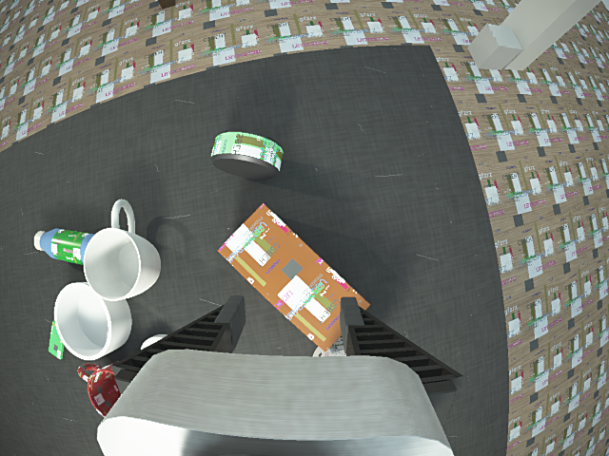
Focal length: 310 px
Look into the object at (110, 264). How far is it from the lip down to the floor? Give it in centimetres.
7.1 centimetres

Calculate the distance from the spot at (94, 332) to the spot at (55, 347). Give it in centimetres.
9.9 centimetres

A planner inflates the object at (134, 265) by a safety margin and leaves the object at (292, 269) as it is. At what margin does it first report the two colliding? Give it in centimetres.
9.3 centimetres

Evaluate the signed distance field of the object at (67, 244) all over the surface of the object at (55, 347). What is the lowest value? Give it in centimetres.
10.6 centimetres

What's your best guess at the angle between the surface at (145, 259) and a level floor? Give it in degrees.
89°

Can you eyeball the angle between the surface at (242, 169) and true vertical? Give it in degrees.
0°

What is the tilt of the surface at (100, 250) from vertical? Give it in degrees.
3°

